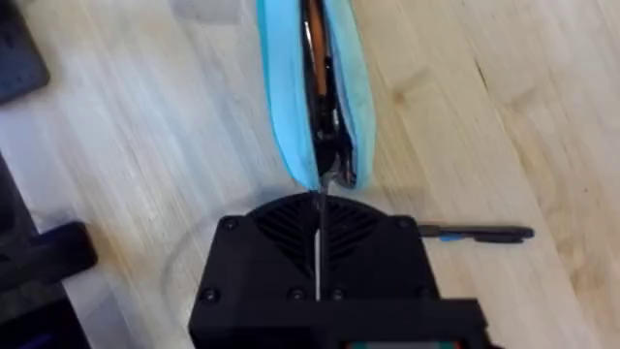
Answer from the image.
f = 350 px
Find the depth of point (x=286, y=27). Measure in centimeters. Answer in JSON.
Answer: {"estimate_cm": 25.2}
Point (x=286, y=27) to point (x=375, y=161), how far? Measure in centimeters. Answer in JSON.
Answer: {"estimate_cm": 15.3}
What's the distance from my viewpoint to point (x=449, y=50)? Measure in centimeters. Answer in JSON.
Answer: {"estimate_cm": 34.6}
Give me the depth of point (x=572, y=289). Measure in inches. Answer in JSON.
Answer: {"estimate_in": 13.9}
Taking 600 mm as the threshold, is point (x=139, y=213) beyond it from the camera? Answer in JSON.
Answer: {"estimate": false}
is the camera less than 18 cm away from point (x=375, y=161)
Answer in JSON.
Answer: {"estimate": false}
